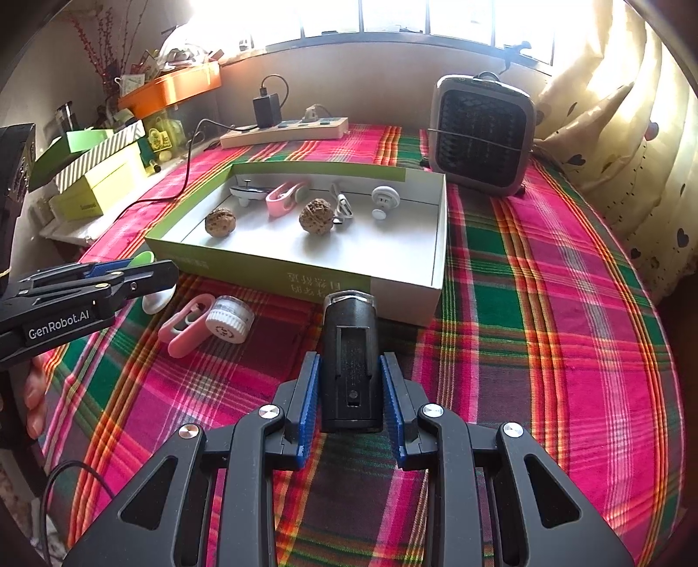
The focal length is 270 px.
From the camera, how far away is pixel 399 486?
10.1cm

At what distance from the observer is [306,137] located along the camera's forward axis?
41.5 centimetres

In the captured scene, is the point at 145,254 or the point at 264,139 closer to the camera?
the point at 145,254

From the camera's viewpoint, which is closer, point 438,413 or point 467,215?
point 438,413

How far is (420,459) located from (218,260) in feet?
0.548

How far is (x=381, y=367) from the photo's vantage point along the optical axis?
10.9 centimetres

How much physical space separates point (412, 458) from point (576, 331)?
17.2 centimetres

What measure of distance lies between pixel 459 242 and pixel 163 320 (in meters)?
0.247

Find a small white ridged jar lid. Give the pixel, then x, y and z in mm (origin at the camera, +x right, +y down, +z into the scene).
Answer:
[229,319], at (-65, 15, 140)

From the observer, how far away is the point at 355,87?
459 millimetres

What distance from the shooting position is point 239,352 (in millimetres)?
153

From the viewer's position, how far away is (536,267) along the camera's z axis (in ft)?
0.619

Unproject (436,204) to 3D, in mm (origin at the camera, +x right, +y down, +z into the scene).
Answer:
(87, -86, 242)

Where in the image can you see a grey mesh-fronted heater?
[482, 135]

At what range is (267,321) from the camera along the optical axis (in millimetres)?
168

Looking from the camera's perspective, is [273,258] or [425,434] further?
[273,258]

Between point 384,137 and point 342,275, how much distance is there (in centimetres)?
38.2

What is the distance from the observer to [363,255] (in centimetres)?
20.0

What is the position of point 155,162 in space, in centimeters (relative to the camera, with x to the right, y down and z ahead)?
(-48.3, -32.9, 48.8)
